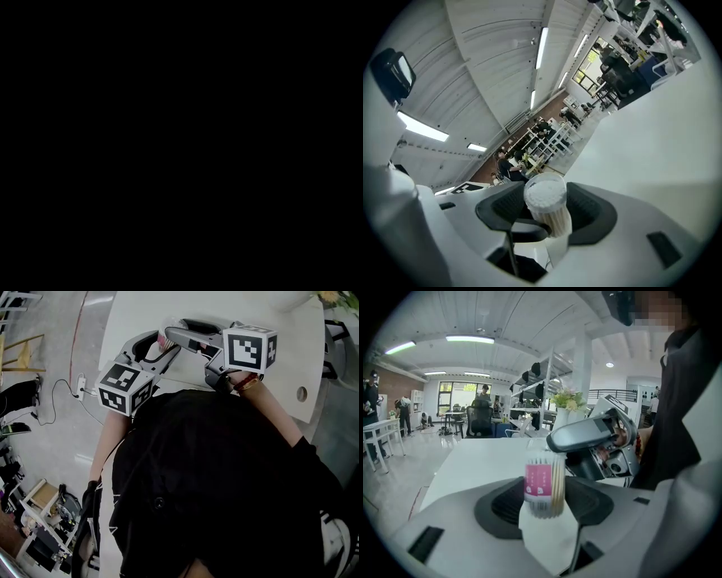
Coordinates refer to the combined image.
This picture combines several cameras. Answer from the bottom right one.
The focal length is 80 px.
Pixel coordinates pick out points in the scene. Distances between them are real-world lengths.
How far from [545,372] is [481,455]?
176.6 cm

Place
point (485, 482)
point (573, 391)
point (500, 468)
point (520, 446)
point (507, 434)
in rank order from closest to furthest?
point (485, 482), point (500, 468), point (573, 391), point (520, 446), point (507, 434)

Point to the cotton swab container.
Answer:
(544, 480)

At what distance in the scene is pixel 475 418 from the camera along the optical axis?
4.217ft

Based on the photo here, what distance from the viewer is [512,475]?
24.5 centimetres

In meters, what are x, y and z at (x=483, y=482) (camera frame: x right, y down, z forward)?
(-0.163, 0.130, 0.187)

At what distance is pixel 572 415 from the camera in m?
1.30

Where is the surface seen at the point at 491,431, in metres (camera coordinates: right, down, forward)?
(-1.015, -0.063, 1.500)

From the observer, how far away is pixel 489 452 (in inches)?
13.13

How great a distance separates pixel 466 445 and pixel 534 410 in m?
1.06

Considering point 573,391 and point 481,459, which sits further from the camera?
point 573,391

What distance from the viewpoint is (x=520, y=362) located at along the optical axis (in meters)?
2.58

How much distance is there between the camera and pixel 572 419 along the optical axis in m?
1.31

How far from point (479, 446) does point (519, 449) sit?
0.20 meters

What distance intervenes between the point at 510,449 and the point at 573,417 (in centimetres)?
117.2

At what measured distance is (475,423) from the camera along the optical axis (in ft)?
4.26

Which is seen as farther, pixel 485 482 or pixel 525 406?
pixel 525 406

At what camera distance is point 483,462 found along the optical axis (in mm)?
262
